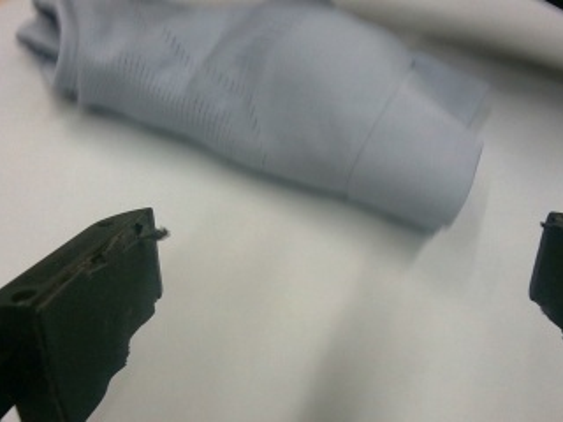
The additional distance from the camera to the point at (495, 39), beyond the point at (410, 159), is 0.143 metres.
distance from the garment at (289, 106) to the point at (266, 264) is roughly 0.087 metres
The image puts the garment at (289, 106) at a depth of 0.210 metres.
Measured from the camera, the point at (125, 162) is 0.241 metres away.
